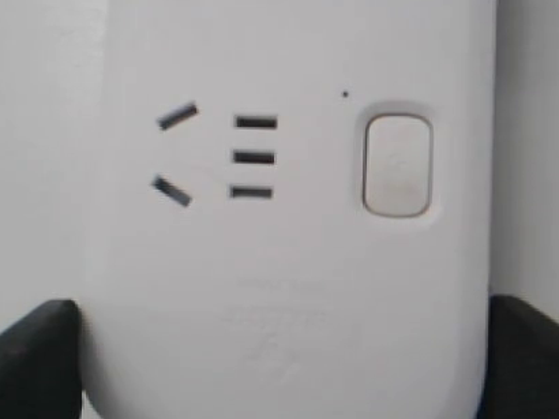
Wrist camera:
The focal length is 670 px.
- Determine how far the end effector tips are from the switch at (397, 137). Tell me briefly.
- Around 0.046 m to the switch at (397, 137).
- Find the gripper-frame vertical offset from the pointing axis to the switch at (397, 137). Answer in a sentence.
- In the gripper frame, the vertical correction needed to align with the switch at (397, 137) is 0.041 m up.
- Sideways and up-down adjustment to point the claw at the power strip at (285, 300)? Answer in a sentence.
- Move the gripper 0.000 m to the right and 0.017 m up.
